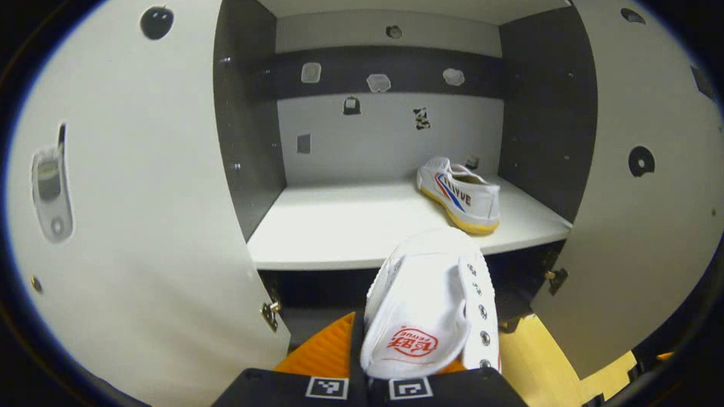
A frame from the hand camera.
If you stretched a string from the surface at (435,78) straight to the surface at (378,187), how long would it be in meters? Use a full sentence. The distance from the surface at (435,78) to the surface at (378,187) is 0.286 meters.
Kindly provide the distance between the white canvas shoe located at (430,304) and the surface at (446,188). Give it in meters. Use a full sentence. In the real scene, the white canvas shoe located at (430,304) and the surface at (446,188) are separated by 0.271 meters, point to point.
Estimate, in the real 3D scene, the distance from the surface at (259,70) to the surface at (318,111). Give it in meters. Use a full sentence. The surface at (318,111) lies at a distance from the surface at (259,70) of about 0.162 meters.
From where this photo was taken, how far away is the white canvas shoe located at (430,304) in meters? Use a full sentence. As far as I can tell, the white canvas shoe located at (430,304) is 0.113 meters from the camera.
